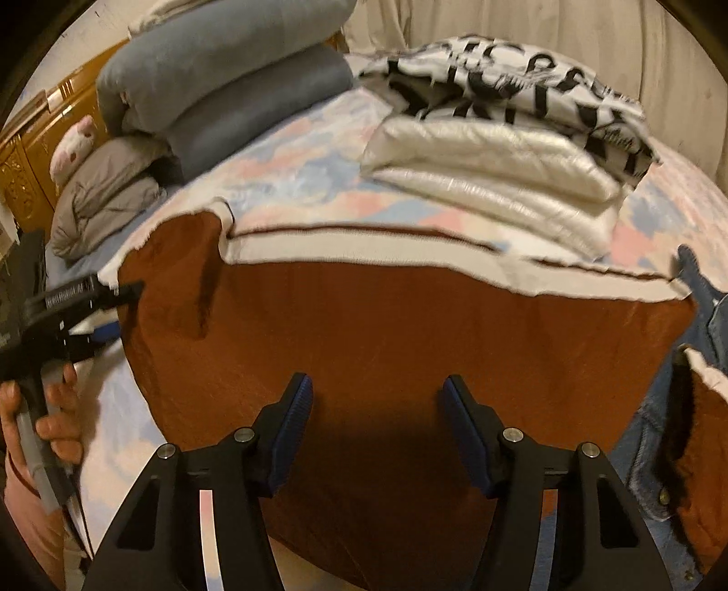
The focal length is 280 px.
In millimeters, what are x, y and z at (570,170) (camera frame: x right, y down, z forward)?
(189, -129, 196)

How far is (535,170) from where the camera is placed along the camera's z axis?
0.711ft

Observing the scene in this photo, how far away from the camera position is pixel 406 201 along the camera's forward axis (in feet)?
0.794

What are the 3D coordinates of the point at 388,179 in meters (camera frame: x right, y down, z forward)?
(0.016, -0.127, 0.263)

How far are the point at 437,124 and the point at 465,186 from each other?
7.3cm

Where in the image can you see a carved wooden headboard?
(23, 159)

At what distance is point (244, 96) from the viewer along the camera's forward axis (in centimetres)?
42.4

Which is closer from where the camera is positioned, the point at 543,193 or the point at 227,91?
the point at 543,193

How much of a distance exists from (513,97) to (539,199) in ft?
0.346

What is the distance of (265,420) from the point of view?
85 millimetres

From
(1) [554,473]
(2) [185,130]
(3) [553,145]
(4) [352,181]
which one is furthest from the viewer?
(2) [185,130]

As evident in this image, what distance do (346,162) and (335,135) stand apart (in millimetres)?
91

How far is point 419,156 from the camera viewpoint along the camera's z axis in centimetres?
27.4

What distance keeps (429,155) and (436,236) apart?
11.8cm

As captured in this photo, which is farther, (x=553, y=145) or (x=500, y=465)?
(x=553, y=145)

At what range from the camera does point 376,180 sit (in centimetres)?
26.4

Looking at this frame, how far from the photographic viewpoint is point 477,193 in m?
0.246

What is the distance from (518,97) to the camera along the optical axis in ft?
0.594
